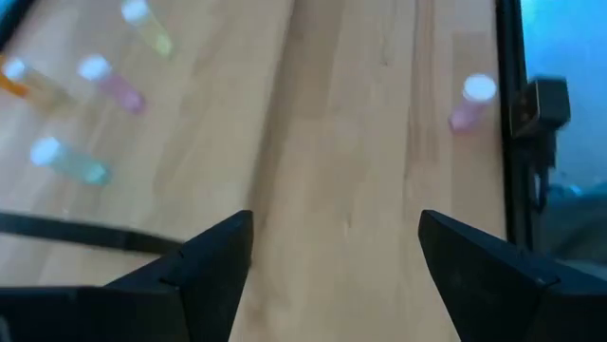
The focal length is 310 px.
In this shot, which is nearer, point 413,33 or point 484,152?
point 484,152

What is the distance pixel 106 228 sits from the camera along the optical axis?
0.30 meters

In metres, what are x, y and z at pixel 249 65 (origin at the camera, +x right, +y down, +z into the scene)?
(-0.063, -0.122, 0.344)

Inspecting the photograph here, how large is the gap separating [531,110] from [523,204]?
89 millimetres

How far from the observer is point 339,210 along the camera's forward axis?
1.037 ft

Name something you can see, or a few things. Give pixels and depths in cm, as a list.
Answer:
- wooden desk (351, 142): 34.1 cm
- black rail (507, 124): 32.6 cm

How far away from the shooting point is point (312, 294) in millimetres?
291

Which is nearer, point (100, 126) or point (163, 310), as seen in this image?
point (163, 310)

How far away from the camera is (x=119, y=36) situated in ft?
1.50

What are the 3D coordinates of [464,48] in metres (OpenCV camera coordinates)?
(0.190, -0.151, 0.366)

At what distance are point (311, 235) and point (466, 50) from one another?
0.28 m

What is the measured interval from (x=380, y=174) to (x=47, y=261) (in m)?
0.38

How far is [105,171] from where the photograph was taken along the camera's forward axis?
31.6cm

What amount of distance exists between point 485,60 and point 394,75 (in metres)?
0.11

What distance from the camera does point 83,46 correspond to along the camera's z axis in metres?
0.46

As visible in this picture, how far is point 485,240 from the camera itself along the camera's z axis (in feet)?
0.26

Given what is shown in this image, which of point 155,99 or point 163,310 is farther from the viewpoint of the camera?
point 155,99

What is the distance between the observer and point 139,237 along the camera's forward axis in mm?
287
